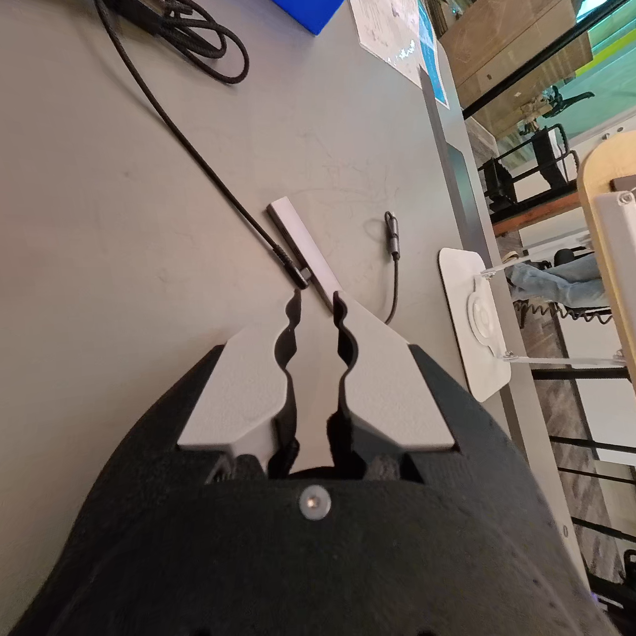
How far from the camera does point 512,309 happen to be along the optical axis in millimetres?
545

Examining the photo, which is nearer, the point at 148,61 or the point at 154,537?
the point at 154,537

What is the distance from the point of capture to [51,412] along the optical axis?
119mm

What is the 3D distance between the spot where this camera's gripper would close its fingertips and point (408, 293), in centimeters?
19.9

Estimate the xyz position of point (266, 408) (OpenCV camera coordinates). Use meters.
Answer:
(-0.014, 0.024, 0.071)

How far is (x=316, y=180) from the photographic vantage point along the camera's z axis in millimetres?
257

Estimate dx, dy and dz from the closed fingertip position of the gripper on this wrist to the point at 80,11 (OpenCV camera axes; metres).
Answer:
(-0.141, -0.167, 0.006)

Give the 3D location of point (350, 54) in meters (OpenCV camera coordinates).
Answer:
(0.041, -0.336, 0.340)

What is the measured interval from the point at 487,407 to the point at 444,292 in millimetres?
181

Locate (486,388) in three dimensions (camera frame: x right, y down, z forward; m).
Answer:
(0.247, 0.104, 0.391)

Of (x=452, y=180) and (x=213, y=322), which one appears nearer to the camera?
(x=213, y=322)

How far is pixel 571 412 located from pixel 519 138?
13.183 ft

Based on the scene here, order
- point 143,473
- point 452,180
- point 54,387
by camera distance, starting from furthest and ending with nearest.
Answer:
point 452,180, point 54,387, point 143,473

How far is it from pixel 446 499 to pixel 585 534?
14.712 ft

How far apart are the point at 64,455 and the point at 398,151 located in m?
0.45

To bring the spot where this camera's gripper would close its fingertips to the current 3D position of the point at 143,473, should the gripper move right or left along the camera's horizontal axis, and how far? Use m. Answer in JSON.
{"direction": "left", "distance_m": 0.038}

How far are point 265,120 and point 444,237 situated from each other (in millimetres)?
302

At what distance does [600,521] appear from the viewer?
124.62 inches

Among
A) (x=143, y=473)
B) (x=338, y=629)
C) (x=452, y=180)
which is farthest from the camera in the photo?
(x=452, y=180)

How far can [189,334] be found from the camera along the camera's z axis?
0.16m

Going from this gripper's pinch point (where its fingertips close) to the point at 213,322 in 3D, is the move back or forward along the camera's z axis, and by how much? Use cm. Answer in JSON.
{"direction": "forward", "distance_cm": 1.9}

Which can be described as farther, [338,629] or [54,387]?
[54,387]

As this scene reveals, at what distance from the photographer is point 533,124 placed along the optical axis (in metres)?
3.40

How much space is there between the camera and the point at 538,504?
5.3cm

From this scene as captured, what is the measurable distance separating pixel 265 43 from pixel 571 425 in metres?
4.59

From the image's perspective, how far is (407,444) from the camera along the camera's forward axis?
6.3 centimetres

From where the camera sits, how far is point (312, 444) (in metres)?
0.20
